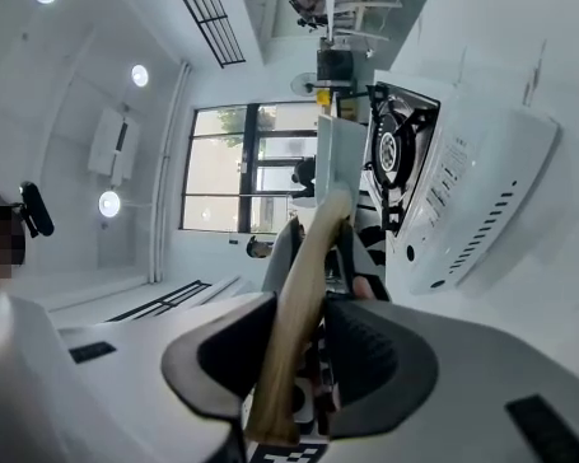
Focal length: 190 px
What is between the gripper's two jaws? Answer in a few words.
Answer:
A long wooden handle
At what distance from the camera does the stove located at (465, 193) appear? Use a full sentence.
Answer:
The camera is separated from the stove located at (465, 193) by 0.13 metres.
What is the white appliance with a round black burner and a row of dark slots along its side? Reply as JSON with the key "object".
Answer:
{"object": "portable stove"}
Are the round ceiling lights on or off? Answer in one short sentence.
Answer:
The round ceiling lights are on.
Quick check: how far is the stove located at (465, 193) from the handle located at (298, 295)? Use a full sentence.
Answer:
The vector from the stove located at (465, 193) to the handle located at (298, 295) has a length of 0.17 metres.
